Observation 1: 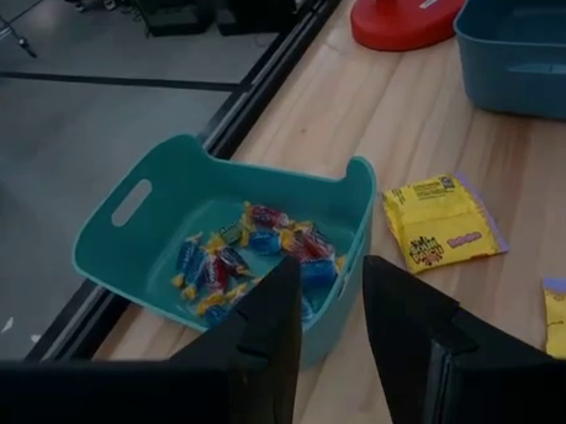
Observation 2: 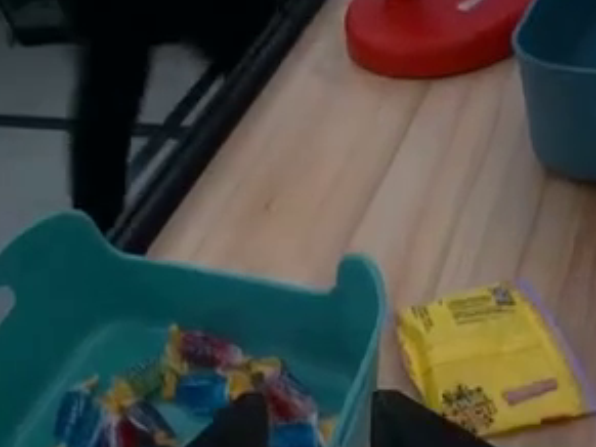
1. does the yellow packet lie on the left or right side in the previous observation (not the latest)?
right
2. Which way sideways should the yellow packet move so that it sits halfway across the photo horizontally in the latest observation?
left
